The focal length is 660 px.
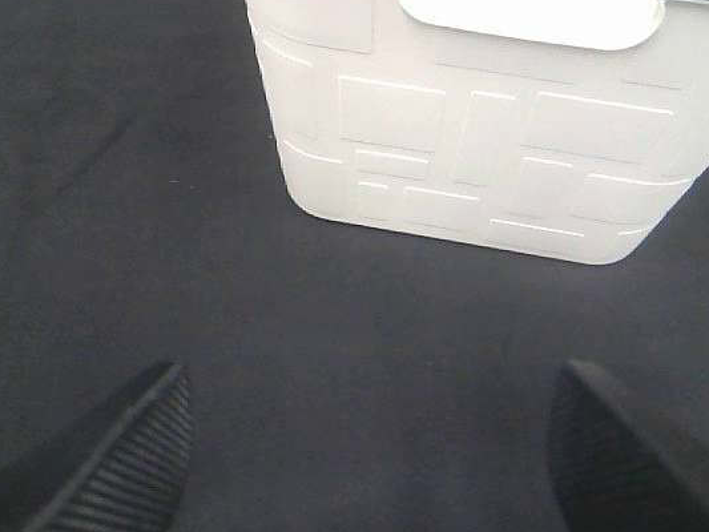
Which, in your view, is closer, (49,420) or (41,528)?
(41,528)

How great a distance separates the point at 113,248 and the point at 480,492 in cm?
23.7

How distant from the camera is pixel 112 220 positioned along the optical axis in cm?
39.3

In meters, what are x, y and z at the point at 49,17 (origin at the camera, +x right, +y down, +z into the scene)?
(-0.221, -0.180, 0.486)

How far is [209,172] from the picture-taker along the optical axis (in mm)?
414

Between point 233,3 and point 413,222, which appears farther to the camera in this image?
point 233,3

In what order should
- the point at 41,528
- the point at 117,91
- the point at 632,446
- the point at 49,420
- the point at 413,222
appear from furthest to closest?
the point at 117,91
the point at 413,222
the point at 49,420
the point at 632,446
the point at 41,528

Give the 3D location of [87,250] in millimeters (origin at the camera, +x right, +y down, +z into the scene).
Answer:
(-151, -9, 382)

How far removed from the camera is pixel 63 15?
0.487 m

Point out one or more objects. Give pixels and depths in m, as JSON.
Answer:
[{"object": "white basket", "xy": [504, 112], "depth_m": 0.280}]

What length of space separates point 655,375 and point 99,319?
0.293 meters

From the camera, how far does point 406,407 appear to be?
33.6 cm

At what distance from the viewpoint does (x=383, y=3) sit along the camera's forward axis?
239mm

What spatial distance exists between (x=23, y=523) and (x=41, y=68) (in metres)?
0.456

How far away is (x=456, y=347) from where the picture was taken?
0.353 meters

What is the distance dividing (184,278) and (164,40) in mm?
202

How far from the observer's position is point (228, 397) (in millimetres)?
338

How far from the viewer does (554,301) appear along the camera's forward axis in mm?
370
